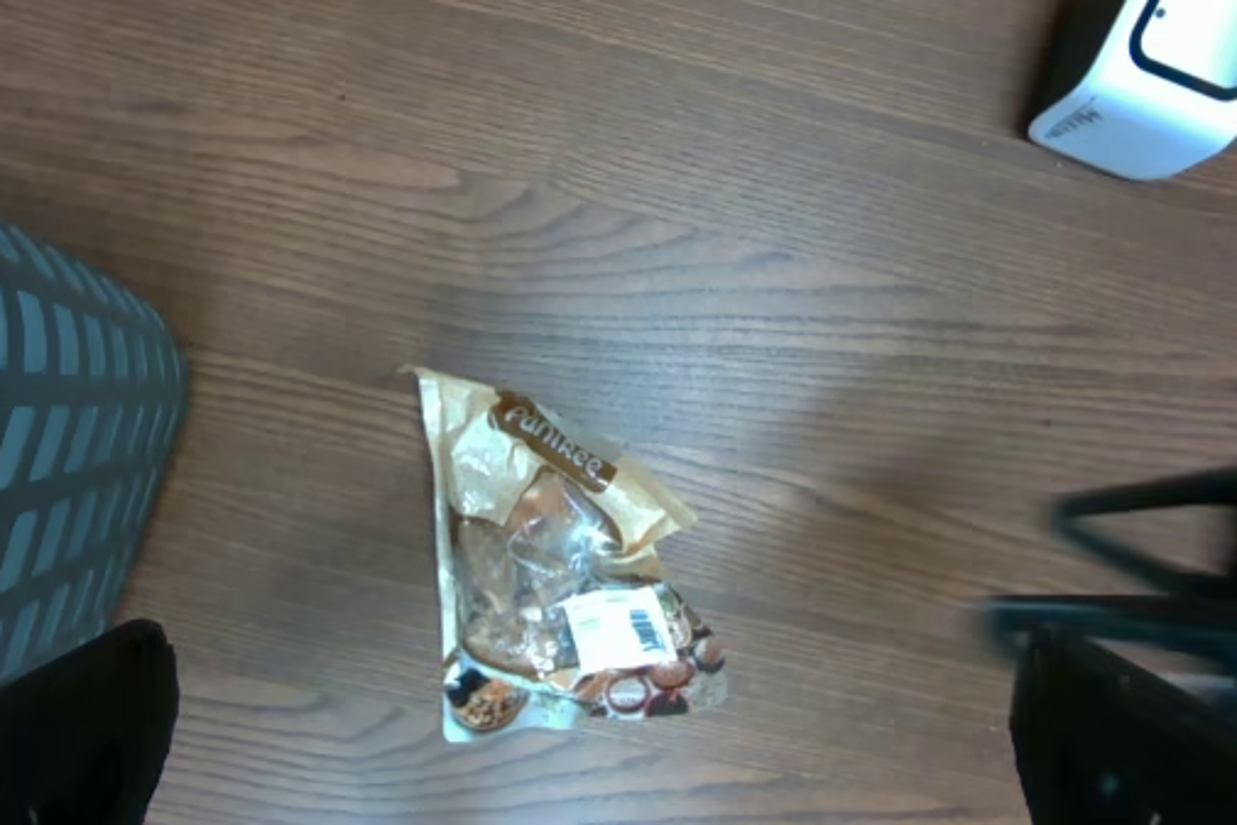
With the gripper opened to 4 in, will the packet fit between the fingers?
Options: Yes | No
No

